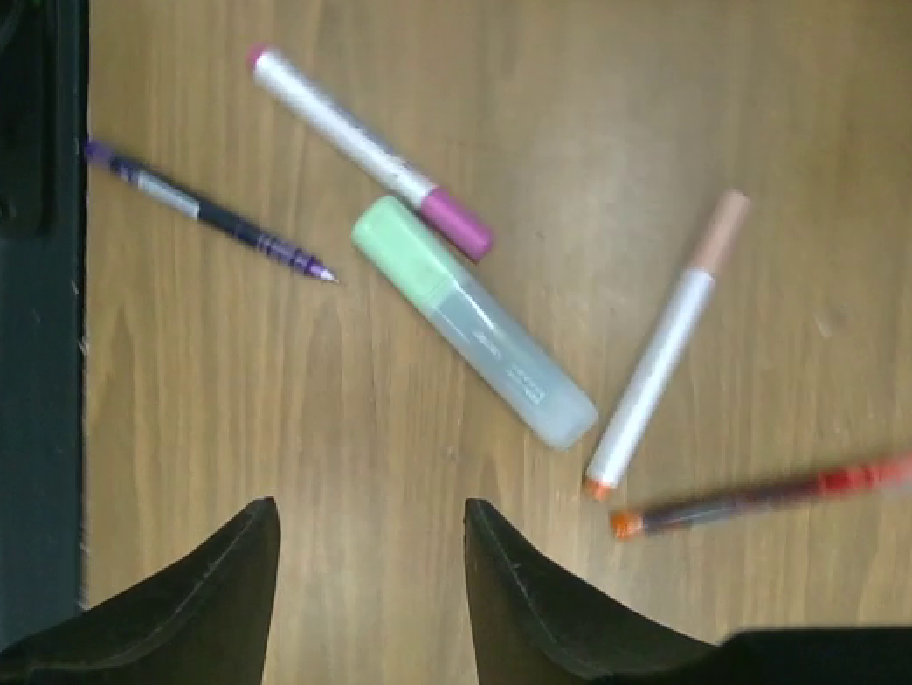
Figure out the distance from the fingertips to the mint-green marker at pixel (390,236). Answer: 14.2cm
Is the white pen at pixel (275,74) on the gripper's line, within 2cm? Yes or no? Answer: No
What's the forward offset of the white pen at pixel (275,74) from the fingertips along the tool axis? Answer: 19.7cm
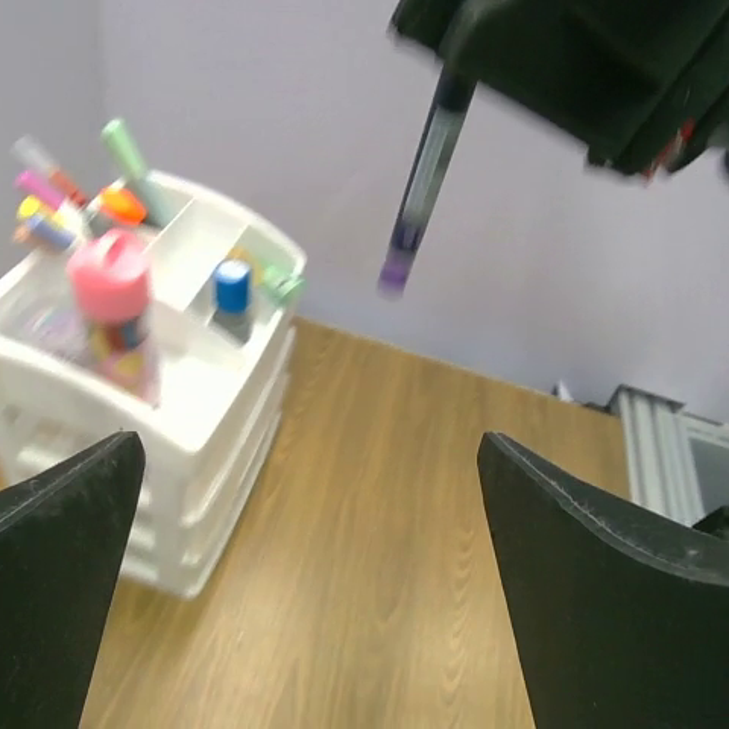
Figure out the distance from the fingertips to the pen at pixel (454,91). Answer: 9.6cm
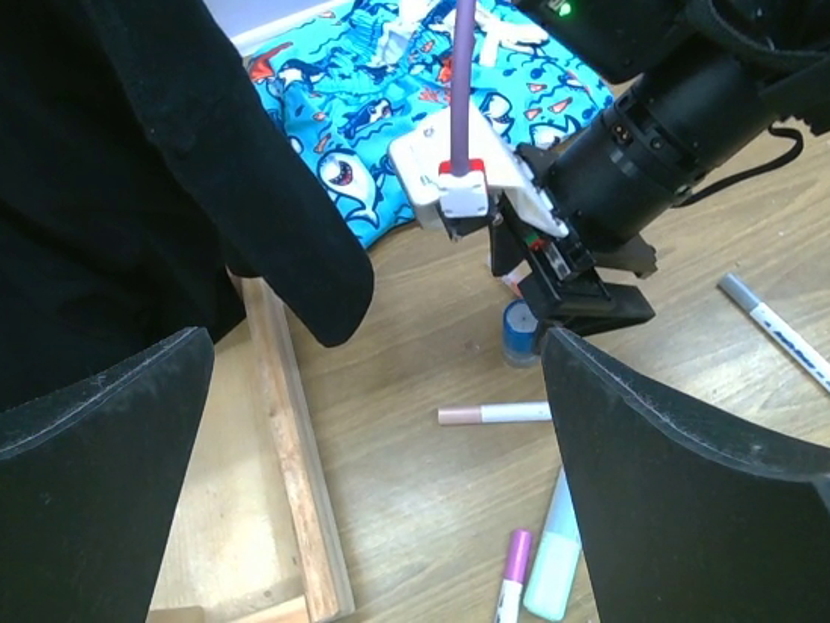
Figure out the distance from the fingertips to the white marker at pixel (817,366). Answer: 38.2cm
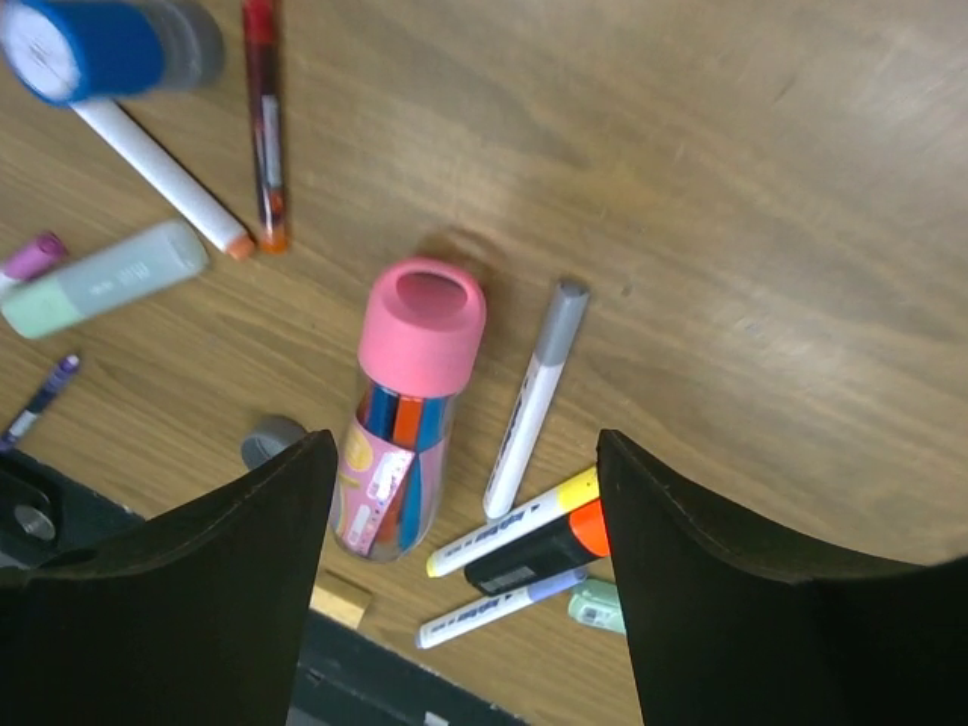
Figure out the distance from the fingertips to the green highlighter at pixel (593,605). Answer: 17.3cm
